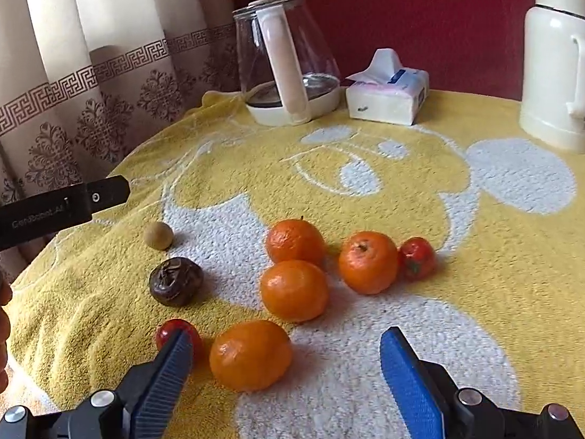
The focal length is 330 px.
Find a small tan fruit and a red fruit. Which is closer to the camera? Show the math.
Small tan fruit: at (158, 233), depth ≈ 27.4 cm
Red fruit: at (418, 257), depth ≈ 19.3 cm
Depths: 19.3 < 27.4
Answer: red fruit
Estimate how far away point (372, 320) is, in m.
0.190
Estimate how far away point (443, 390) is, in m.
0.078
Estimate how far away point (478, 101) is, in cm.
40.3
